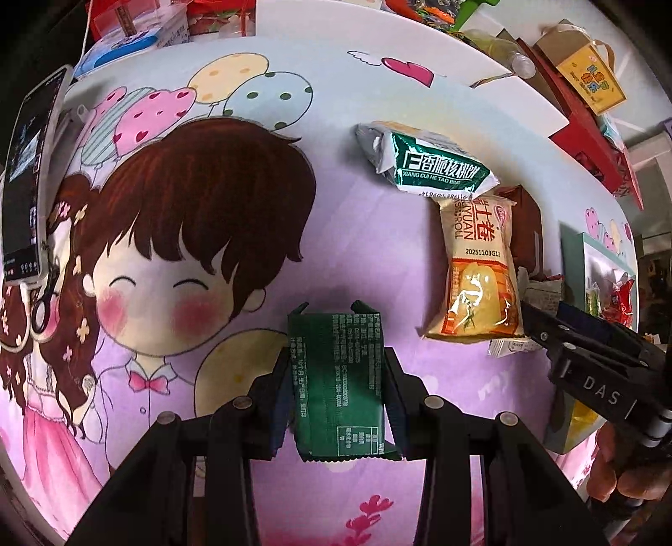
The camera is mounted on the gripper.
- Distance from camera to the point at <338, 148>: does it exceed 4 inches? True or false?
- True.
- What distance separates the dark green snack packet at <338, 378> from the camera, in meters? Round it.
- 0.10 meters.
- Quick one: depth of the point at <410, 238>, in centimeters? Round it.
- 14 centimeters.
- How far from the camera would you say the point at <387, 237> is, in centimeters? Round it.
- 14 centimeters.
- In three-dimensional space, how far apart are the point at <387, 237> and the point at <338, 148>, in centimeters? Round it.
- 6 centimeters.
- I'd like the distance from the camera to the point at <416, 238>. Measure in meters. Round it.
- 0.14 meters.
